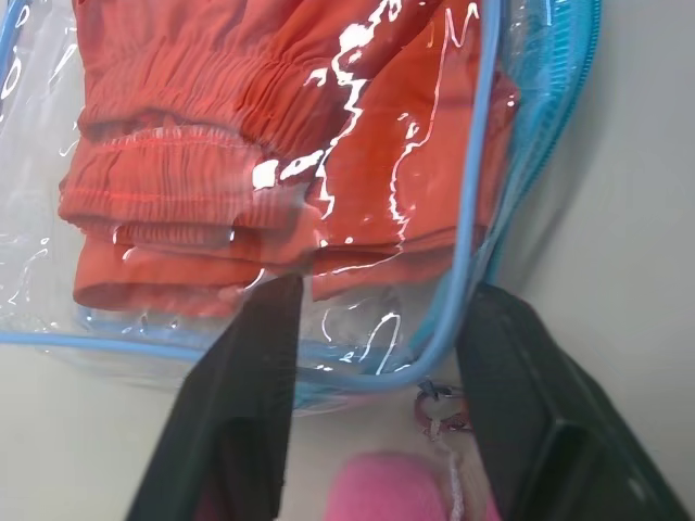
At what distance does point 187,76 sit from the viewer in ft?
0.46

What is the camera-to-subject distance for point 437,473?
12.1 cm

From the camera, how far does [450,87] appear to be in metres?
0.10

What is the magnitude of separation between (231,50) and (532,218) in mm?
107

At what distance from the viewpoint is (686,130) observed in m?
0.11

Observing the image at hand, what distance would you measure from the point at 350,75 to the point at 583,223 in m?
0.08

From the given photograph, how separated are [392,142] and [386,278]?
1.40 inches

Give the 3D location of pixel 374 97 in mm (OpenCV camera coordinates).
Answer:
(7, -45, 116)

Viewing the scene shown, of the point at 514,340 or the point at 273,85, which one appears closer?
the point at 514,340

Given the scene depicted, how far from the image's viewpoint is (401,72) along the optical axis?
11.2 cm

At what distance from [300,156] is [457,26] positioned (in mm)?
53

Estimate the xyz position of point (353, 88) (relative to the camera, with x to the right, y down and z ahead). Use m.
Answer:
(0.002, -0.049, 0.120)

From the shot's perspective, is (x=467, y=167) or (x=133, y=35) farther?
(x=133, y=35)

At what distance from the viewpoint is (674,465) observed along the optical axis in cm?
9.9

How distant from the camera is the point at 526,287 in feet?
0.38

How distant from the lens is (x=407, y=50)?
11.1 centimetres

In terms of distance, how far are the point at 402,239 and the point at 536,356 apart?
4.7 centimetres

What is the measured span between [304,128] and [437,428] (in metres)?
0.09

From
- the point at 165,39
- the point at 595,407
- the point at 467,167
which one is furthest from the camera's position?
the point at 165,39

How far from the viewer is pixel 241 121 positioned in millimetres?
130

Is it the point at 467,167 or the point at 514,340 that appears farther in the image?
the point at 467,167

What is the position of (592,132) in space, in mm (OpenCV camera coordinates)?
(65, -34, 113)

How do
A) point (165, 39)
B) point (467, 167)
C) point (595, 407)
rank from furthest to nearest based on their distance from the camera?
1. point (165, 39)
2. point (467, 167)
3. point (595, 407)
